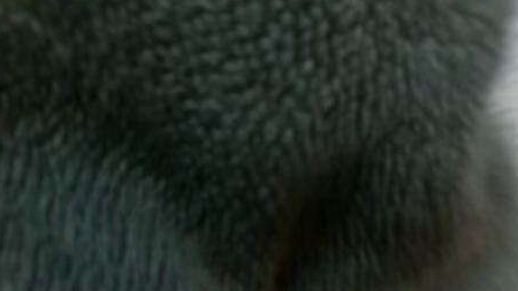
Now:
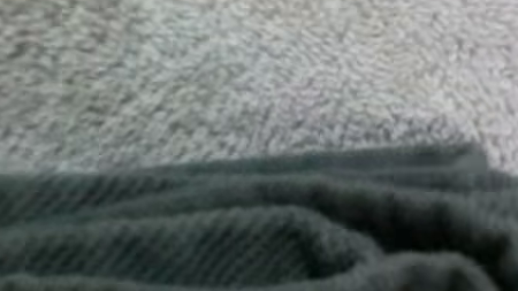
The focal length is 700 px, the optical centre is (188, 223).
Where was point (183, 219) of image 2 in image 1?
out of view
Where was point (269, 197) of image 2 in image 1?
out of view
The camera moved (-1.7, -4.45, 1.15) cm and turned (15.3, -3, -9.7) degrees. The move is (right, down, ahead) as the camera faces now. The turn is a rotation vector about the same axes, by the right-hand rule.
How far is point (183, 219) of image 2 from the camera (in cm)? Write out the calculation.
Same point in image 1: out of view, so can't triangulate
Estimated depth ≈ 10.1 cm
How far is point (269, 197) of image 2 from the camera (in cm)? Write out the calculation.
Same point in image 1: out of view, so can't triangulate
Estimated depth ≈ 10.7 cm
